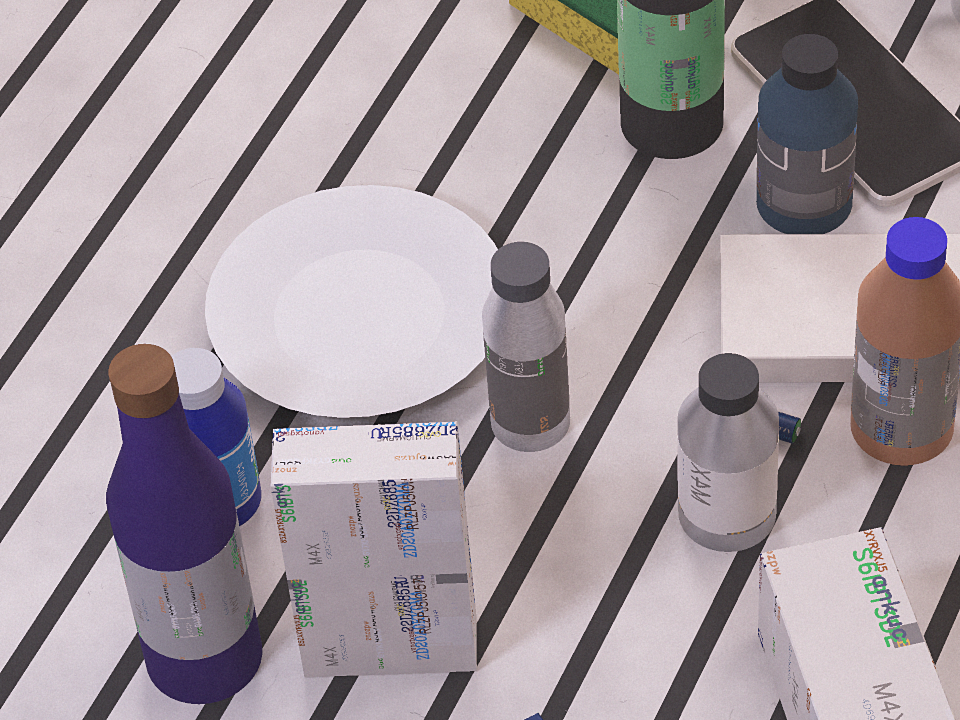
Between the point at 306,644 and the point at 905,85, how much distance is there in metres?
0.516

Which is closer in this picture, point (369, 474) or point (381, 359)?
point (369, 474)

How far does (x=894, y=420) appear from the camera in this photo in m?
1.616

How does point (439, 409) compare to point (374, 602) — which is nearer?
point (374, 602)

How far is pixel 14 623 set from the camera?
1610mm

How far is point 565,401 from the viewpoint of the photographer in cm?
164.9

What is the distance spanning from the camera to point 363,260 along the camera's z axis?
1750 mm

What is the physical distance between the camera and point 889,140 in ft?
5.843

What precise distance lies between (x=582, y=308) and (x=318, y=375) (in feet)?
0.498

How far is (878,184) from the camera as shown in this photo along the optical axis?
176.0 cm

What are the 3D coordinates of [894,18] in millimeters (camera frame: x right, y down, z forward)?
(247, -203, 1855)

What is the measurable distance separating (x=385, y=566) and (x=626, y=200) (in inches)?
13.95

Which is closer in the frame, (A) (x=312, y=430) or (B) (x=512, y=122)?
(A) (x=312, y=430)

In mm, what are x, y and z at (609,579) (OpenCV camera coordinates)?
(67, 113, 1607)

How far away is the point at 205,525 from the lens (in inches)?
57.81

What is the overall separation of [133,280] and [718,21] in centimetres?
35.9

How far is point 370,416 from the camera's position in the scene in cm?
168.4
